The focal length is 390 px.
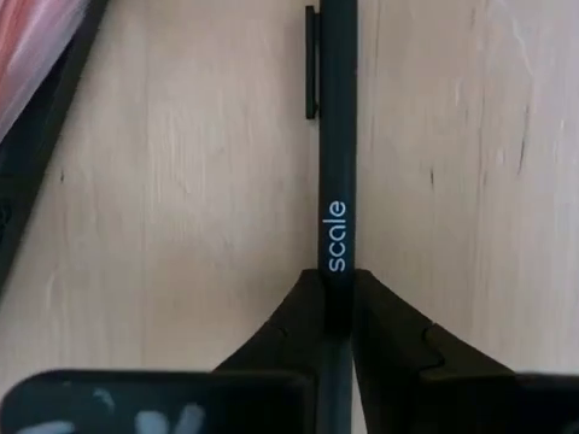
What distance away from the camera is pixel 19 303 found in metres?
0.099

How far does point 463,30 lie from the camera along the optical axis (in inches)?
3.68

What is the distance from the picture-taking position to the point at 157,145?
0.095 meters

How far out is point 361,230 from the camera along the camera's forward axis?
0.097 metres

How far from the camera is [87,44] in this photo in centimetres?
9.3

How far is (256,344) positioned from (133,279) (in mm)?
48

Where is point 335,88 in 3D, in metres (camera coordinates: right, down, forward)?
(0.010, -0.028, 0.086)

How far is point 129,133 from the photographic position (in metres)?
0.095

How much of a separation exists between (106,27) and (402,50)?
0.071 metres

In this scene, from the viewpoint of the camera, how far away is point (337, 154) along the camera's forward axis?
0.283ft

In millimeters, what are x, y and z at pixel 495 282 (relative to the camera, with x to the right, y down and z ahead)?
(51, 16, 97)

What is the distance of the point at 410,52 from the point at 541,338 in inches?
3.05

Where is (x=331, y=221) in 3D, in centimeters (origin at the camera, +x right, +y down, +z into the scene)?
(0.9, 0.1, 8.8)

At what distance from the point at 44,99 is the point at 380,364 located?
94 millimetres

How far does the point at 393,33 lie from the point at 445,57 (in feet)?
0.045

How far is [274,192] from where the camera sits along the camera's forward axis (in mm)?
93

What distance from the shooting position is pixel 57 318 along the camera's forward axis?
0.324ft

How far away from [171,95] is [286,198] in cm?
3.7
